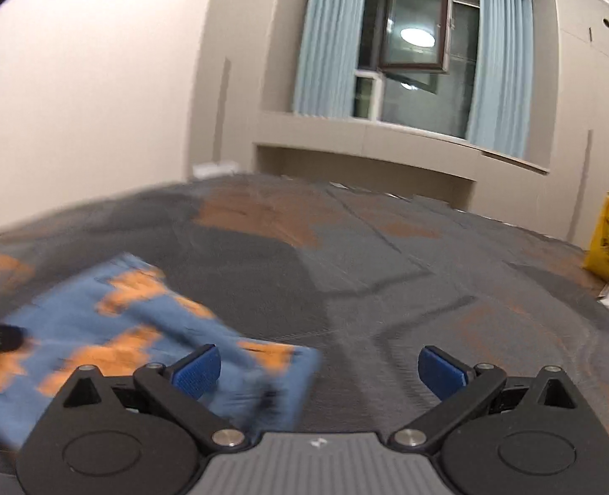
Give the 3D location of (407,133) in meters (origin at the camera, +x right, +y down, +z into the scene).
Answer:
(0.573, -0.659, 1.607)

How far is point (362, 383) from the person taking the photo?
0.211m

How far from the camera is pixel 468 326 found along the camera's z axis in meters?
0.307

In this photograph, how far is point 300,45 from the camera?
2.081m

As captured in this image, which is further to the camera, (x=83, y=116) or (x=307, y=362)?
(x=83, y=116)

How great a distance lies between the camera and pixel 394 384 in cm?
21.2

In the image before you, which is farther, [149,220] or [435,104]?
[435,104]

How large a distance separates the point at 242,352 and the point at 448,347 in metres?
0.199

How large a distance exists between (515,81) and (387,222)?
1964 mm

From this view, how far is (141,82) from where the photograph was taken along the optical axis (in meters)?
1.497

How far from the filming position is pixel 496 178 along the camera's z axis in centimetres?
150.8

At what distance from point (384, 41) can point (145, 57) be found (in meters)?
1.769

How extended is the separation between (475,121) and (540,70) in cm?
70.2

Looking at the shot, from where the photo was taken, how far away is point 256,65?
5.723 feet

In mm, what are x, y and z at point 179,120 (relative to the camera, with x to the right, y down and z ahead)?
(-864, -884, 1893)

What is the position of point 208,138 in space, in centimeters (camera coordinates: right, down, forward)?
(-66.2, -75.5, 196.9)

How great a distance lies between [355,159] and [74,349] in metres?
2.071

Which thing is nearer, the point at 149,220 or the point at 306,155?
the point at 149,220

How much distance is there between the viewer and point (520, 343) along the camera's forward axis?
0.908 feet

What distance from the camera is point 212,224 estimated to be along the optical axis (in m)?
0.575

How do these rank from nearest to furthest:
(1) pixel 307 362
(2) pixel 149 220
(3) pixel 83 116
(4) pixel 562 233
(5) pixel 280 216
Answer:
(1) pixel 307 362 < (2) pixel 149 220 < (5) pixel 280 216 < (3) pixel 83 116 < (4) pixel 562 233

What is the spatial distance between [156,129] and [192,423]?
2.074m

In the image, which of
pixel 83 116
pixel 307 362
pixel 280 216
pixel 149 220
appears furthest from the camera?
pixel 83 116
